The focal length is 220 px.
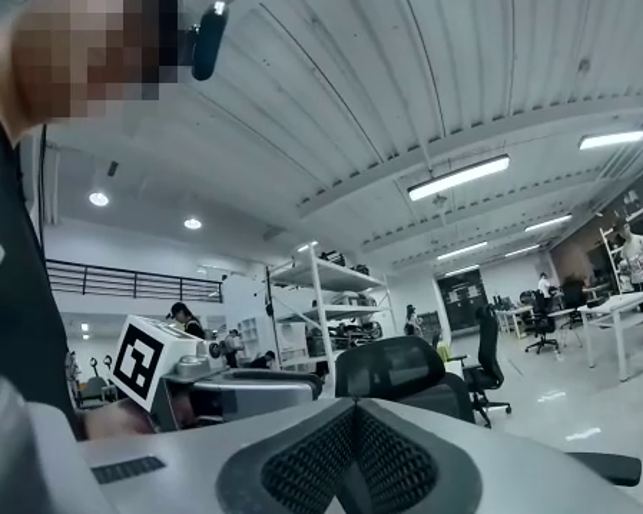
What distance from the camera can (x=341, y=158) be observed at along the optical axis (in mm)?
2319

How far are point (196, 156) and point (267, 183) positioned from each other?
83.8 cm

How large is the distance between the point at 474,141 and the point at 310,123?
1646mm

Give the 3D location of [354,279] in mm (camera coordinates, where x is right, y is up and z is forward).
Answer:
(420, -290, 2738)

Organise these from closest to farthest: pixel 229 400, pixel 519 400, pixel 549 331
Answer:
pixel 229 400 < pixel 519 400 < pixel 549 331

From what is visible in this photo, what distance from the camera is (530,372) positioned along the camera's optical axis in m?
1.908

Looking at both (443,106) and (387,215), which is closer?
(443,106)

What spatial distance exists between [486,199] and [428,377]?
13.263ft

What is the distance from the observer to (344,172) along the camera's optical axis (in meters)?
2.536

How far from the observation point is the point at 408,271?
184.93 inches

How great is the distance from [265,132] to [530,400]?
3828 millimetres

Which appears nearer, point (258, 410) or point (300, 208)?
point (258, 410)

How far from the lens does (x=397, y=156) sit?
230.3 cm

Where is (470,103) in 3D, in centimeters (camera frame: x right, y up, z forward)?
(133.9, 154.4, 159.5)

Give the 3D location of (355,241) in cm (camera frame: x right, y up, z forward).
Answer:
(69.2, 33.0, 438.1)

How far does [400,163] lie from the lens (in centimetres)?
226.5

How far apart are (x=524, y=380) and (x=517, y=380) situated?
11.0 cm

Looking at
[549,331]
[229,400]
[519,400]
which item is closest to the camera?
[229,400]

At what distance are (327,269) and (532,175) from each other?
3.689 m

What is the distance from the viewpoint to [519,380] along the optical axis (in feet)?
6.176

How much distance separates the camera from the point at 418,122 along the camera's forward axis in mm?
1877

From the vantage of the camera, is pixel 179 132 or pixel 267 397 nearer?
pixel 267 397

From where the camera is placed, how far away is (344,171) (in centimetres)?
251.2
